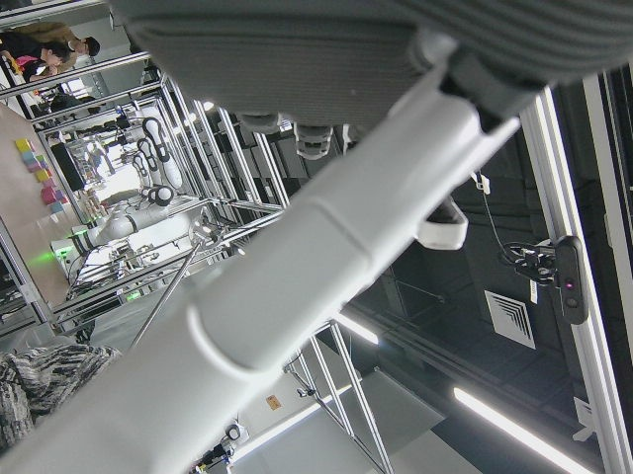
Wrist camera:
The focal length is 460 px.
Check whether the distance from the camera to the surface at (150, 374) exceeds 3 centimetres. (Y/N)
Y.

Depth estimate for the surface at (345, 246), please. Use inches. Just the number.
2.9

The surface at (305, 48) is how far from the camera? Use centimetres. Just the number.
7.9

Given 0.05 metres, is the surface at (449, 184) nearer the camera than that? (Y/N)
N.

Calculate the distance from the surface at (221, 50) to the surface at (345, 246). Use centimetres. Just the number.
4.1

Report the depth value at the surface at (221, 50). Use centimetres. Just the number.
8.1

